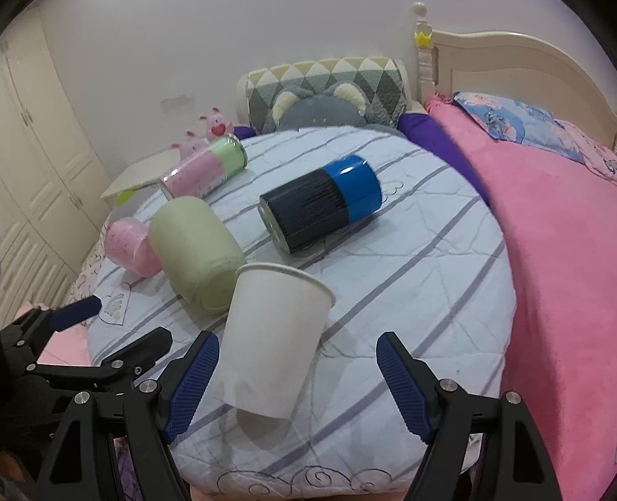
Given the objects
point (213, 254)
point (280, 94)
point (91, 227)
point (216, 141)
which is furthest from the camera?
point (91, 227)

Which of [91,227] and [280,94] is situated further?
[91,227]

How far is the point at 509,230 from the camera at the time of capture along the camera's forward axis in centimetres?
44.0

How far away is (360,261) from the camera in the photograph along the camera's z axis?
0.228 m

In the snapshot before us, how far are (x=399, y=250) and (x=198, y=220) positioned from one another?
186mm

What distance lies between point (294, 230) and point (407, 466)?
0.208 meters

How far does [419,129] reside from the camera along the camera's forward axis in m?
0.731

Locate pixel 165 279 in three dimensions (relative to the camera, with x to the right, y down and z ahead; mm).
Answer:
(-162, 31, 254)

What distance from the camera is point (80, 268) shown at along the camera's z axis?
1.268 meters

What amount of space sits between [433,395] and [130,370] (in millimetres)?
136

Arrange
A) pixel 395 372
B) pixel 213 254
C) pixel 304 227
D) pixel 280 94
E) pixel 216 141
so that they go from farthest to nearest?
pixel 280 94 > pixel 216 141 > pixel 304 227 > pixel 213 254 > pixel 395 372

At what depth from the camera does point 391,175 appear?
0.312 meters

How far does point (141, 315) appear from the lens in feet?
0.737

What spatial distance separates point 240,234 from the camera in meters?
0.285

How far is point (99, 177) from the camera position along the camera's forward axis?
4.696 feet

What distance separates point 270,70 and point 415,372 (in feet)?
4.034

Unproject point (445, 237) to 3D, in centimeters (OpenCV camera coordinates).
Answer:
(13.9, -1.5, 22.9)

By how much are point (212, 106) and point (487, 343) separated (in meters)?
1.477

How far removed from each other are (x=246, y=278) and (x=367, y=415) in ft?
0.400

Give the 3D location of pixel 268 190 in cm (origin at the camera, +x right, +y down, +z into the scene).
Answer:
(-5.5, -8.3, 33.8)

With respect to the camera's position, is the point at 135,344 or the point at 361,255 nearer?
the point at 135,344

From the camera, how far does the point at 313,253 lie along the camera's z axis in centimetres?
24.7

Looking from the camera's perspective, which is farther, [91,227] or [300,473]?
[91,227]
